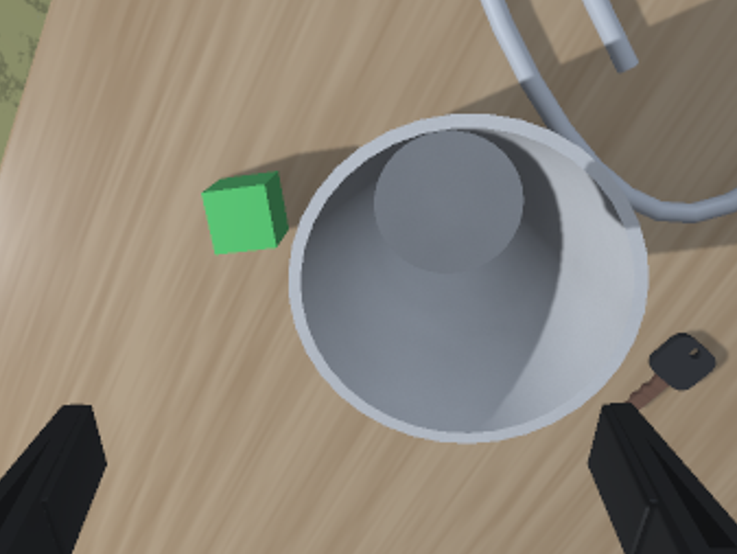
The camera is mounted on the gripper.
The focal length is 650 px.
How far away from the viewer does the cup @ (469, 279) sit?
roughly 9.1 inches
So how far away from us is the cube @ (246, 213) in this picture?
roughly 8.5 inches
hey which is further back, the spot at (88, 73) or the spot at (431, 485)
the spot at (431, 485)
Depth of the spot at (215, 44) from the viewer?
roughly 8.6 inches
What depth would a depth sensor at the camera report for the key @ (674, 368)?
roughly 9.6 inches
